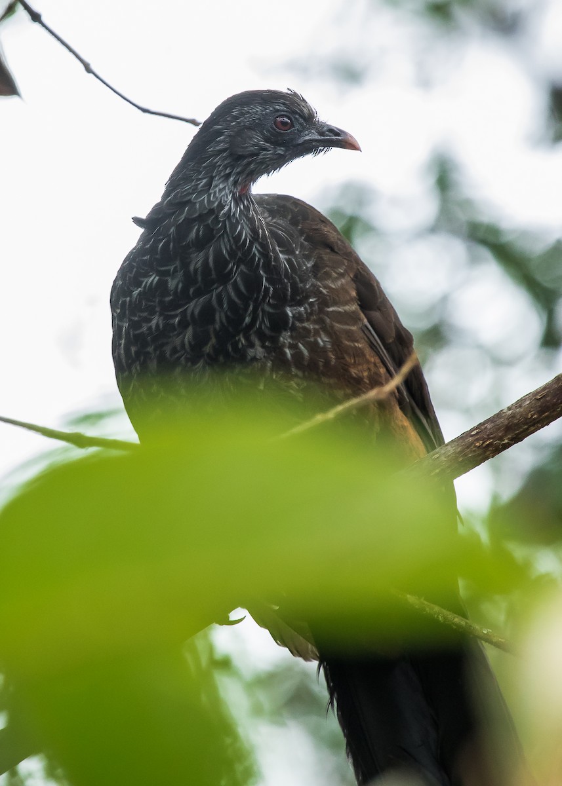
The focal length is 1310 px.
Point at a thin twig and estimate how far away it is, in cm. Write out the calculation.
Location: (358, 399)
Edges: (281, 437), (418, 361)
Size in pixels = sqrt((418 - 281)^2 + (437 - 361)^2) = 157 px
Actual size: about 8.2 cm
Distance = focal length * actual size / size in pixels = 1310 * 8.2 / 157 = 68.4 cm
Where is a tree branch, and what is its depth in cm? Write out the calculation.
Location: (456, 621)
Edges: (393, 592), (515, 652)
Size in pixels = sqrt((515 - 393)^2 + (652 - 592)^2) = 136 px
Actual size: about 6.4 cm
Distance = focal length * actual size / size in pixels = 1310 * 6.4 / 136 = 61.6 cm
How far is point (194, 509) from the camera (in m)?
0.504
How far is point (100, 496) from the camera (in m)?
0.499
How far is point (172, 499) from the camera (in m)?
0.504
